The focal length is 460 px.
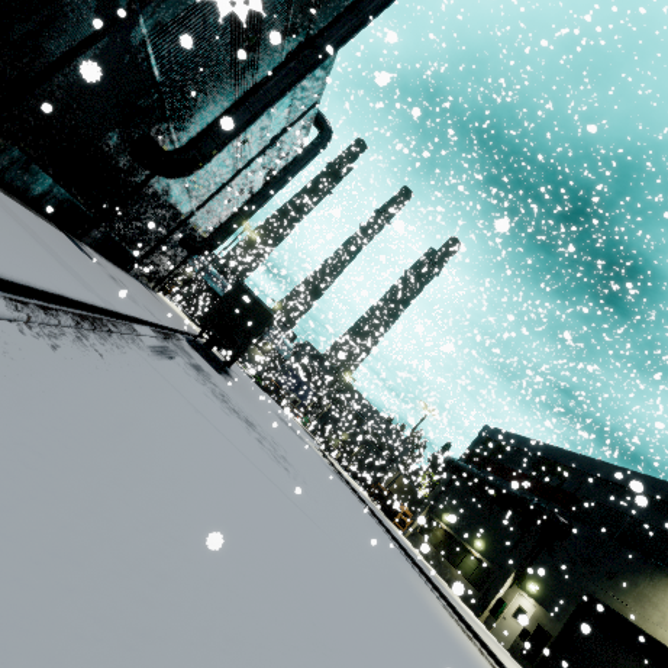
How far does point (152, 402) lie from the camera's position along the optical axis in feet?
23.1

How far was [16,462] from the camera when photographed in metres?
2.87

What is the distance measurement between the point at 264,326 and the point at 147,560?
2014 centimetres

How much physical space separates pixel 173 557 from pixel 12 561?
5.01 feet

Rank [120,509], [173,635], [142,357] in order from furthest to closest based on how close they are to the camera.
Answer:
[142,357] → [120,509] → [173,635]

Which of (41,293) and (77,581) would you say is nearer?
(77,581)

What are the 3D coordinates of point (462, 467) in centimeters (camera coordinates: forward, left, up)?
(3547, -944, -966)

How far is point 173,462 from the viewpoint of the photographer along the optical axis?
5458 millimetres

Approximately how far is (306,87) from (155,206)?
10.3 meters

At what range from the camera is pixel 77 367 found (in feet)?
17.7

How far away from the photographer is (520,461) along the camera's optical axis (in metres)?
33.1

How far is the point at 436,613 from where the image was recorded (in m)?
15.0

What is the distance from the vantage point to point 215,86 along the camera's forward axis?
1553 cm

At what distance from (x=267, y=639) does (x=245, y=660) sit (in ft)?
1.78

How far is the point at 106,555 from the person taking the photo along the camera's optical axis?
2927 millimetres

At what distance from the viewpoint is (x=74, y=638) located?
220cm

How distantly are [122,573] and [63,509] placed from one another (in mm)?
533

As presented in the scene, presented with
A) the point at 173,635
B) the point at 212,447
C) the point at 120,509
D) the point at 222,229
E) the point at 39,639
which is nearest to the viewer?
the point at 39,639

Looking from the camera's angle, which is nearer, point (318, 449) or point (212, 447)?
point (212, 447)

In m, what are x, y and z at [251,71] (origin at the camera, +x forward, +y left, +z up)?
(16.82, 3.17, 10.05)

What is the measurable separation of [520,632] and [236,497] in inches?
915

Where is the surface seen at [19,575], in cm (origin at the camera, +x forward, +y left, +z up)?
(221, 145, -111)

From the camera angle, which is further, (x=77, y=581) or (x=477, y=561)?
(x=477, y=561)
